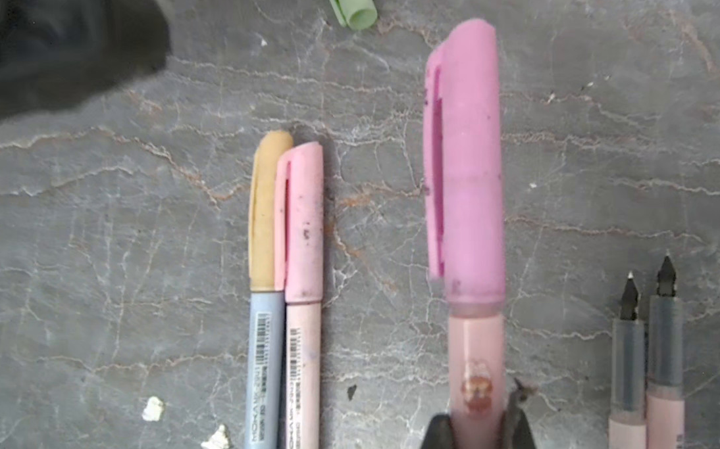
depth check: the surface at (258,396) vs the surface at (689,206), which is farther
The surface at (258,396)
Depth ordering question: the surface at (305,212) in front of the surface at (139,177) relative to the camera? Write 1 for yes and 0 for no.
1
I'd like to know which is nearer the camera: the surface at (128,246) or the surface at (578,23).
The surface at (578,23)
